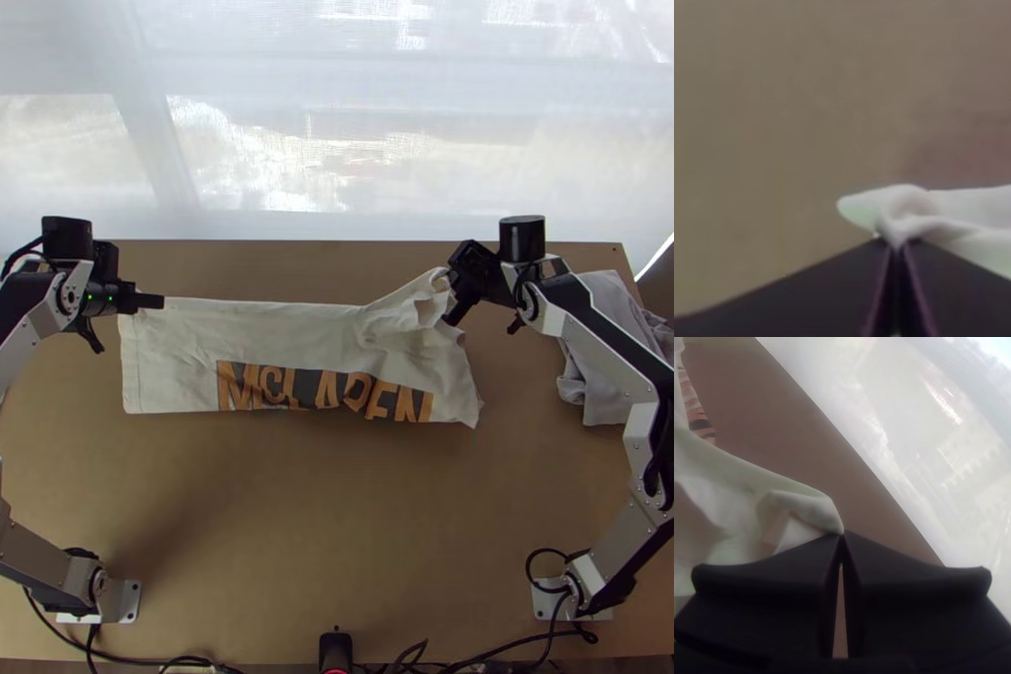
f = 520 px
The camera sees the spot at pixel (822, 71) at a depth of 27.8 cm.
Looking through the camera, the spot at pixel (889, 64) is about 27.3 cm away.
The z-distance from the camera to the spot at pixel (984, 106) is 25.7 cm.
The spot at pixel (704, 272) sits 25.3 cm from the camera.
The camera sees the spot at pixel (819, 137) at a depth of 26.6 cm.
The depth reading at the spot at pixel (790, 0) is 29.7 cm.
